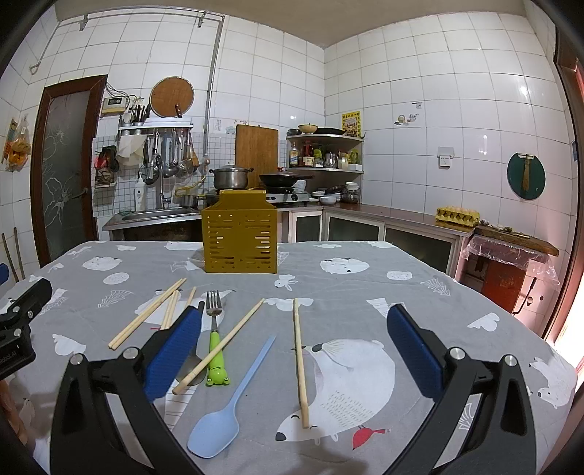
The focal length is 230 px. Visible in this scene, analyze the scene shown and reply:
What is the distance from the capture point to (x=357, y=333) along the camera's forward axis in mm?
264

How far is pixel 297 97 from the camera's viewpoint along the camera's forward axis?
2014 millimetres

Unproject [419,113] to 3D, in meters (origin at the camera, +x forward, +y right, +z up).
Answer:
(1.447, 1.063, 1.062)

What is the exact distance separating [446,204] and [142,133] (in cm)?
233.4

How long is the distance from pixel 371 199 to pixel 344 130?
0.792 metres

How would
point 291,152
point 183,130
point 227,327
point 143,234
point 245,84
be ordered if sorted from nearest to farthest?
point 227,327, point 143,234, point 183,130, point 245,84, point 291,152

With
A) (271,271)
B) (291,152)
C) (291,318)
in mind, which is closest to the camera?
(291,318)

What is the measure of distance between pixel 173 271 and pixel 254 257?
17.8 cm

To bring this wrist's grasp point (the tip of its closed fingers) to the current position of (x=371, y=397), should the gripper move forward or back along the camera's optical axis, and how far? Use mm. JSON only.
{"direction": "forward", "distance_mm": 32}

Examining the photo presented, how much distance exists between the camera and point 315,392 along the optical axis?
17.4 cm

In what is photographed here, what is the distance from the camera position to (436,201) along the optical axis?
1.514 metres

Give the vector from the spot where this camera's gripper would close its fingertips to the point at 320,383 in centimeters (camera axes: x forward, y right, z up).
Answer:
(5.5, 2.5, -10.2)

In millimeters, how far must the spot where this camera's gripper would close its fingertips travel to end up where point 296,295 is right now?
240

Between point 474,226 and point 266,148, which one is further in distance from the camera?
point 266,148

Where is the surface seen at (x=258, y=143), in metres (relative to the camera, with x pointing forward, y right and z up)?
(1.864, -0.312, 0.855)

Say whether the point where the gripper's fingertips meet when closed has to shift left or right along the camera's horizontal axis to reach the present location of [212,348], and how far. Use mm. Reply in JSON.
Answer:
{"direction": "left", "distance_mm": 90}

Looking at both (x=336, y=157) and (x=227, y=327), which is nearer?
(x=227, y=327)

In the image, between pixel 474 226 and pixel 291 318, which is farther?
pixel 474 226

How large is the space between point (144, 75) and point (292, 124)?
4.961ft

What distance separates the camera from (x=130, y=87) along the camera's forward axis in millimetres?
1066

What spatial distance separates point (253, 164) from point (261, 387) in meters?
1.910

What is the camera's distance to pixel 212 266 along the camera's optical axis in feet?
1.449

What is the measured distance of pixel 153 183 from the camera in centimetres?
137.2

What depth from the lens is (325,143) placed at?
207.6cm

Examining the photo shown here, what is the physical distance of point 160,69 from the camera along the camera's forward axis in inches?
45.86

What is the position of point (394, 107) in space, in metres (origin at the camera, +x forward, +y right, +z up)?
(1.622, 0.907, 1.192)

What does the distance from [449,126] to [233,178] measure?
1.691 metres
